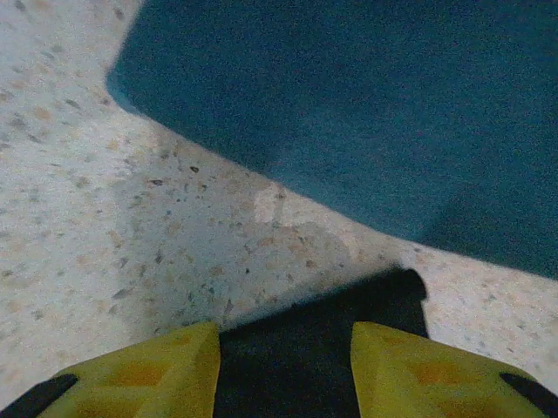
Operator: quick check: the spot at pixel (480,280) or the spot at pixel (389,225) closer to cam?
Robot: The spot at pixel (389,225).
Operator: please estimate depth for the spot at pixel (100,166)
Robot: Approx. 8.3 centimeters.
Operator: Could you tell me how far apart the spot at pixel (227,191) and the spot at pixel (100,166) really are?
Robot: Approx. 3.1 centimeters.
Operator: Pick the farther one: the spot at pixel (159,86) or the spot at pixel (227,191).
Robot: The spot at pixel (227,191).
